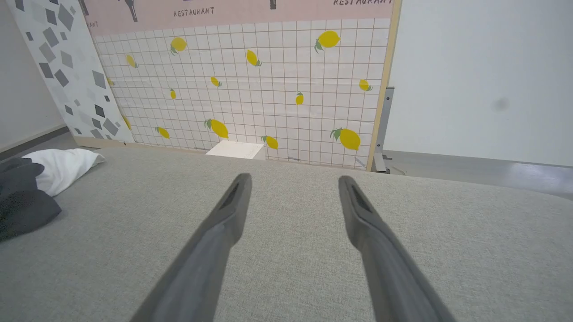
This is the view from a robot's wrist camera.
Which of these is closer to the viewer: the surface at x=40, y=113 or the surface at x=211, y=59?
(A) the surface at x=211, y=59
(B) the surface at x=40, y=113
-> (A)
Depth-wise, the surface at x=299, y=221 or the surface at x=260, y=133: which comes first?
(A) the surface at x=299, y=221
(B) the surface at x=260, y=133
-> (A)
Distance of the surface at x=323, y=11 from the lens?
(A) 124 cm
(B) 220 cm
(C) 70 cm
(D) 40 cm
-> (C)
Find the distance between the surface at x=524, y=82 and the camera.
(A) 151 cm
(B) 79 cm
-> (B)
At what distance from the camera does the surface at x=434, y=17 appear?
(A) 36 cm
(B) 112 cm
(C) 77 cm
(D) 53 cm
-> (C)
